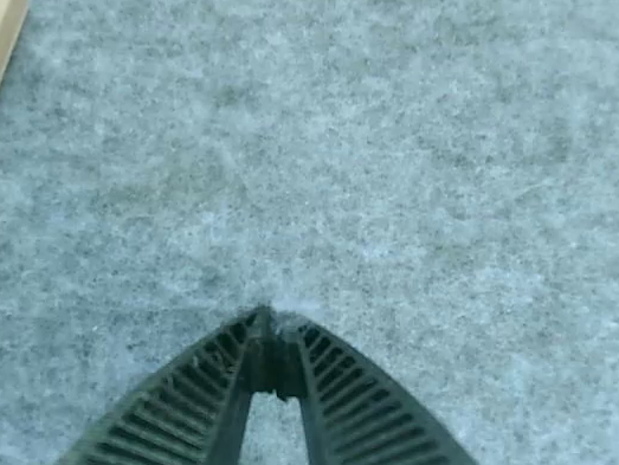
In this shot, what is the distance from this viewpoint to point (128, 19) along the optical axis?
17.3cm

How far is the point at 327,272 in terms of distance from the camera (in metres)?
0.151

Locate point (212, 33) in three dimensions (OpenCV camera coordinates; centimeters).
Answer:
(-3.1, -6.4, 17.1)

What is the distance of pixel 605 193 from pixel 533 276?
33mm

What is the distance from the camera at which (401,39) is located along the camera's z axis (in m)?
0.169

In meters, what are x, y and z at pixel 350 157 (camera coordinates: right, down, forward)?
(0.012, -0.022, 0.159)

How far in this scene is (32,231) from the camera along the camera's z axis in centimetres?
15.5

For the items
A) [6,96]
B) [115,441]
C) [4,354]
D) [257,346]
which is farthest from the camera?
[6,96]

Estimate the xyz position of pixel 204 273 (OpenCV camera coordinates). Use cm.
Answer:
(-3.0, 1.2, 15.0)

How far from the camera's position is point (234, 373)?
105 mm

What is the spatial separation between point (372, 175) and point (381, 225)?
1.5 cm

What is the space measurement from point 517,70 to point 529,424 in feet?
0.339

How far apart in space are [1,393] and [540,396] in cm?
14.3

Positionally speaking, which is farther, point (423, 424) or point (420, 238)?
point (420, 238)

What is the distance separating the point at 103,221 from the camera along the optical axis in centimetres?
15.5

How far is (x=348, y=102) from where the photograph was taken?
0.537ft

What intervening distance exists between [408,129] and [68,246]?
10.6cm

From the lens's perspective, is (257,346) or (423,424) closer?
(423,424)

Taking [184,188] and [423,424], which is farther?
[184,188]

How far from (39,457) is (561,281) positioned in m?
0.147

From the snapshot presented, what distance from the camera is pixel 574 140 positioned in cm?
15.9

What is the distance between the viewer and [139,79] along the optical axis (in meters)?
0.167

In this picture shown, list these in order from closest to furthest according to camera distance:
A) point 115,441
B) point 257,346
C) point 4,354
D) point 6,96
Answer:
1. point 115,441
2. point 257,346
3. point 4,354
4. point 6,96
